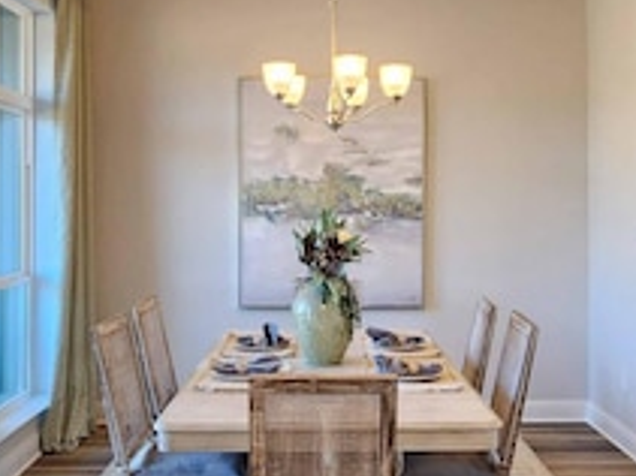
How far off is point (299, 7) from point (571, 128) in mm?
1910

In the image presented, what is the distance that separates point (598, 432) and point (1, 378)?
11.6 ft

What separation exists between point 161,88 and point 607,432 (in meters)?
3.49

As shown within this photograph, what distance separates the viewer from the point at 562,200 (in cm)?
532

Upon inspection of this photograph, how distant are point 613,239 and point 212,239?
97.2 inches

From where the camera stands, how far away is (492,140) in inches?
209

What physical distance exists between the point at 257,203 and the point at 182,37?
1.17 m

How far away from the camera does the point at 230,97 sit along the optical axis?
527 cm

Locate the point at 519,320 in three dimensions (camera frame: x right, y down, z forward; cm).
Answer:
(75, 30, 309)

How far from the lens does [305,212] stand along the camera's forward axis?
5259mm

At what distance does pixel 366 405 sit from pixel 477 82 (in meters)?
3.52

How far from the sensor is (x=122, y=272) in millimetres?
5332

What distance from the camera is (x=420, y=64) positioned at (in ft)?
17.3

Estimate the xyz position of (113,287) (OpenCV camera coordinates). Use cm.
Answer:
(-132, 31, 532)

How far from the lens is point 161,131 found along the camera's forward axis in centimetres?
530

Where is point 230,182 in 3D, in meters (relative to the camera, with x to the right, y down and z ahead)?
(-0.56, -0.37, 5.30)

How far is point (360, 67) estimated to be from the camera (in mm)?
3477

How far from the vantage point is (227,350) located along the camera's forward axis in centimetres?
360
